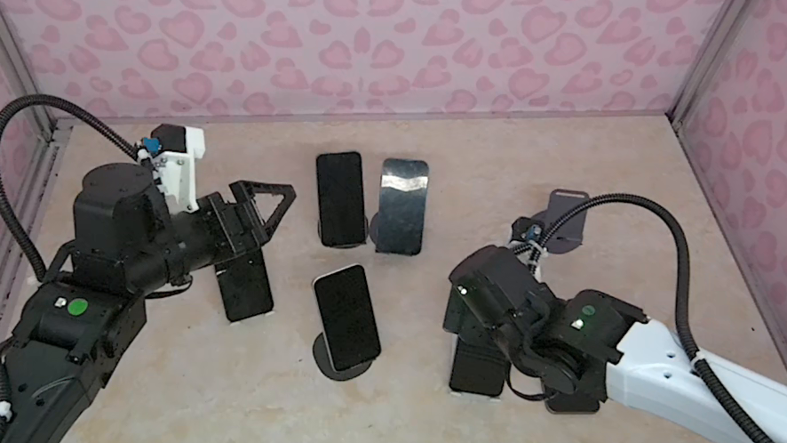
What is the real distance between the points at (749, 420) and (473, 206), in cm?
66.6
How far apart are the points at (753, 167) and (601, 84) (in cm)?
28.1
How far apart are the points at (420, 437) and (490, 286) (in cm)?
34.2
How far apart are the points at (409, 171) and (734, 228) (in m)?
0.58
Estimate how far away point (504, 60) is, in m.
1.17
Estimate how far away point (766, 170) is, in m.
1.05
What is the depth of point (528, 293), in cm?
61.4
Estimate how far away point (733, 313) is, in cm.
98.1
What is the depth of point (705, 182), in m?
1.20
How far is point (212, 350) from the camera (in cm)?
94.4
